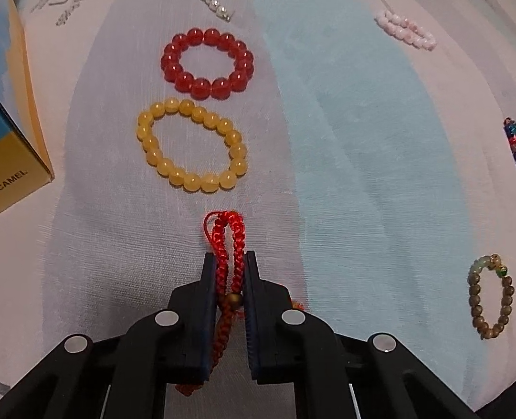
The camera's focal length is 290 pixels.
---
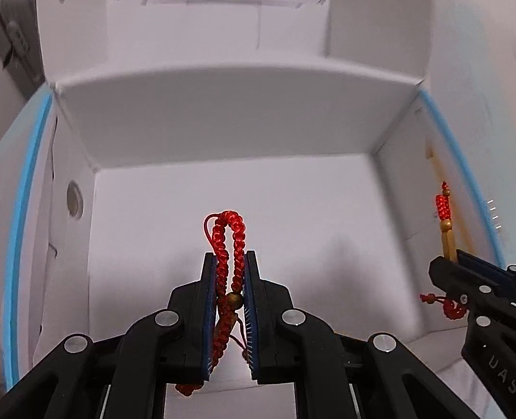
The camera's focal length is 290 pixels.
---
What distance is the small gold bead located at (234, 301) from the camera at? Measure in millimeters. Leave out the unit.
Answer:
112
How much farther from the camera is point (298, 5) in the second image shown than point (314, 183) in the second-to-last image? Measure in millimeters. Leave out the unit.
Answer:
195
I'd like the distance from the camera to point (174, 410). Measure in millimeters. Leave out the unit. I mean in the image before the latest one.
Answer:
120
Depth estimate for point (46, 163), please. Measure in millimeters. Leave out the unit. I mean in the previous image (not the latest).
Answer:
140
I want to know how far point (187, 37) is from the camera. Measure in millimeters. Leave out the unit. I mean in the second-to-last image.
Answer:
203
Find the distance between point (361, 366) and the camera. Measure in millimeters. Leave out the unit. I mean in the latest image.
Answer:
68
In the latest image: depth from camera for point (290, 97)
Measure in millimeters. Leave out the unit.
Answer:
239
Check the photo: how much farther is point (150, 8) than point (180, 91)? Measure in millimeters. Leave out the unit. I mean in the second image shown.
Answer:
113
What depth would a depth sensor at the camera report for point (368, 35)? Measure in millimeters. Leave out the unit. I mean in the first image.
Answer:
250
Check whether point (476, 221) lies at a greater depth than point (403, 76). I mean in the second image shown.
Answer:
no
